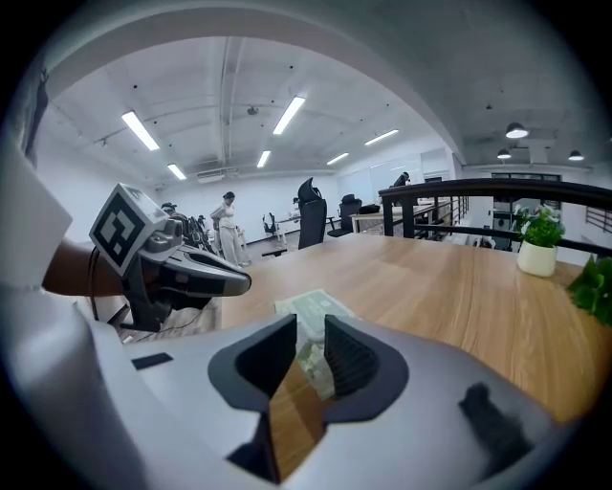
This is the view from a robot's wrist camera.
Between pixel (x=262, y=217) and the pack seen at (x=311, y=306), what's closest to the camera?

the pack seen at (x=311, y=306)

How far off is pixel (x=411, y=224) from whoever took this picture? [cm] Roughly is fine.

77 centimeters

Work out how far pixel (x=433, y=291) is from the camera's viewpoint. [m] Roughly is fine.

0.25 meters

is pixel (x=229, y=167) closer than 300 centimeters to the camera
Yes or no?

no

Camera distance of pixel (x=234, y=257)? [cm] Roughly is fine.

299 centimeters

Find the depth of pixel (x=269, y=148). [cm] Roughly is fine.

467 centimeters

